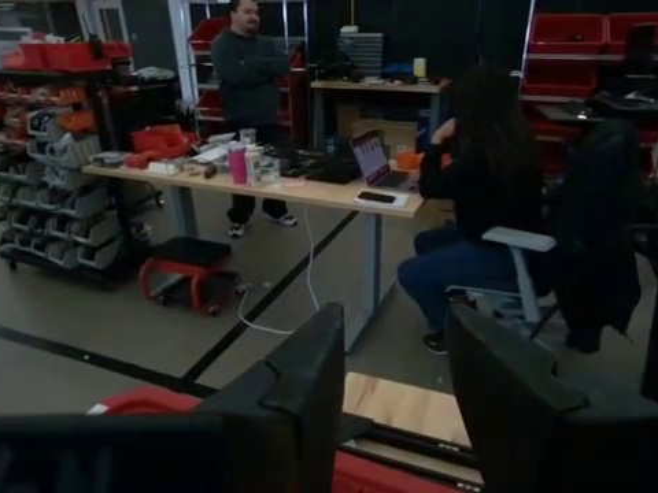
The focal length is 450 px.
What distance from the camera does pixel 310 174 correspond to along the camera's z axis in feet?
6.737

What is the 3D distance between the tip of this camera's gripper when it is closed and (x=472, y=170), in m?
1.655

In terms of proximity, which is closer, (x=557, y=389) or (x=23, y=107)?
(x=557, y=389)

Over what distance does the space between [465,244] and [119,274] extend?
2.146 metres

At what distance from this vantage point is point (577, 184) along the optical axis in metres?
1.547

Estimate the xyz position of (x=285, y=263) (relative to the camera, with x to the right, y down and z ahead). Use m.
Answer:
(-0.284, 0.115, 2.995)

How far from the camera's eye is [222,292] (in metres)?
2.560

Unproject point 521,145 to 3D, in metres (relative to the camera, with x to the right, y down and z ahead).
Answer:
(0.736, -0.385, 1.649)

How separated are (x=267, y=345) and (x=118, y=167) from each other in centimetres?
119.8

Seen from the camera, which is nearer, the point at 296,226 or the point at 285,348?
the point at 285,348

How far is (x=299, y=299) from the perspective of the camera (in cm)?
260.5

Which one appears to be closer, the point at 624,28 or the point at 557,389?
the point at 557,389

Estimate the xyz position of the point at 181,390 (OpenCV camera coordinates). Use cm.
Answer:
(-64.1, 63.3, 196.9)

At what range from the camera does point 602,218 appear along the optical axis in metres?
1.506

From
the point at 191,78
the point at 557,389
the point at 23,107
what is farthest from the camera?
the point at 191,78

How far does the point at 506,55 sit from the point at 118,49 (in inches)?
121.44

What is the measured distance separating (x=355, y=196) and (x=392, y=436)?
1.291m

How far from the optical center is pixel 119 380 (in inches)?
80.23

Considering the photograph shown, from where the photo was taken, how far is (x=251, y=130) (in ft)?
8.720

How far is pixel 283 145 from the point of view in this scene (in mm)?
2439

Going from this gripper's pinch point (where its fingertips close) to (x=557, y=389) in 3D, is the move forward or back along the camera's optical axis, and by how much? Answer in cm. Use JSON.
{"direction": "back", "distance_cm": 4.7}

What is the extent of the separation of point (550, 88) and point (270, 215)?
8.152 ft

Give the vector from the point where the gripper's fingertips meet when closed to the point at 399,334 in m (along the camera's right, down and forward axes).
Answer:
(0.343, 0.429, 2.122)

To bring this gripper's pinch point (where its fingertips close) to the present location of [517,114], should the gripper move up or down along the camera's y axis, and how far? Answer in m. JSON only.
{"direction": "up", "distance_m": 0.535}

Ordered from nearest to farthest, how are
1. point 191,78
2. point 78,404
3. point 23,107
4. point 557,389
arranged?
point 557,389
point 78,404
point 23,107
point 191,78

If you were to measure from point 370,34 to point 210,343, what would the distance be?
3316mm

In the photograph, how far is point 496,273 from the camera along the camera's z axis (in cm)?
172.1
